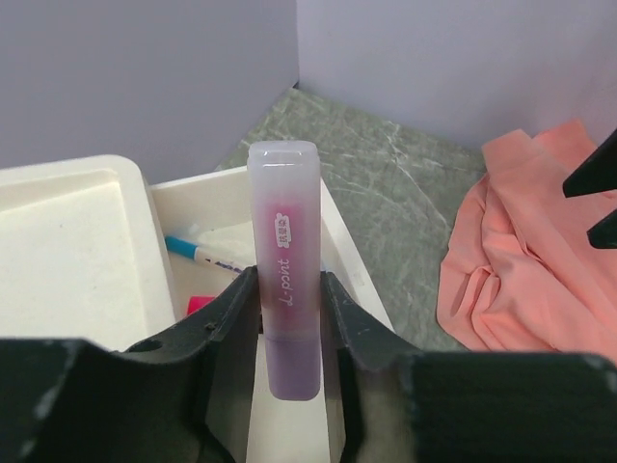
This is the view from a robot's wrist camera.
Query: Along the approach vector, what's the offset from the TCP to the blue-capped pen @ (198, 251)? Reply in plain English.
Result: Close to 11.1cm.
Query: Need the left-right offset of the blue-capped pen @ (198, 251) wrt the fingertips. Reply in plain English.
Result: Something like 8.9cm left.
Query: how far is the lilac highlighter @ (284, 236) away from the gripper tips
Reply in plain English.
Result: About 2.7cm straight-line.
